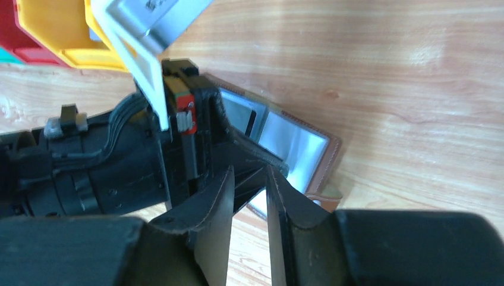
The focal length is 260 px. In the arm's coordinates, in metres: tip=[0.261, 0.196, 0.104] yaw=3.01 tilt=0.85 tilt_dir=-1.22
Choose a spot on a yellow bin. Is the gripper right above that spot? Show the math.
Yellow bin: at (51, 18)
Going straight down, the gripper lands at: (292, 147)
Gap right in the image: about -0.257 m
Gap up in the image: about 0.136 m
Image right, in the arm's axes = (cos(yaw), sin(yaw)) = (cos(3.01), sin(3.01)) = (-0.991, 0.131)
Image up, in the arm's axes = (-sin(yaw), cos(yaw)) = (-0.131, -0.991)
Move = gap right * image right + gap up * image up = -0.257 * (-0.991, 0.131) + 0.136 * (-0.131, -0.991) = (0.237, -0.168) m
New position = tip + move = (0.261, 0.196) + (0.237, -0.168) = (0.498, 0.028) m
Length of the move = sqrt(0.237^2 + (-0.168)^2) = 0.291 m
Lined up (within 0.02 m)? 0.291 >= 0.02, so no
